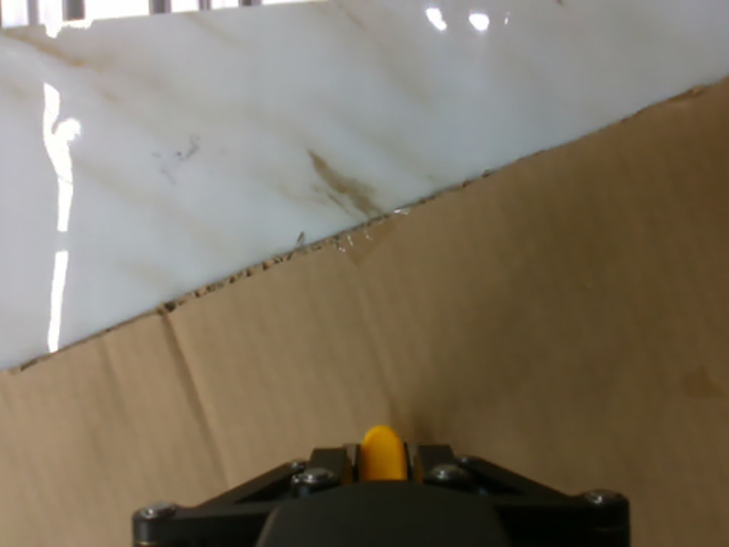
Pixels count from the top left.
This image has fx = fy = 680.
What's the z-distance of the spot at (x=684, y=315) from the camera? Approx. 25.8 centimeters
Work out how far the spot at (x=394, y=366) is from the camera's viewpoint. Approx. 27.8 centimeters
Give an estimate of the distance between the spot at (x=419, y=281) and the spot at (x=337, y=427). Approx. 6.8 centimeters
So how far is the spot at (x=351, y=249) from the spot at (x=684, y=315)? Approx. 13.2 centimeters
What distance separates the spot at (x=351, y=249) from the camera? Approx. 28.0 centimeters
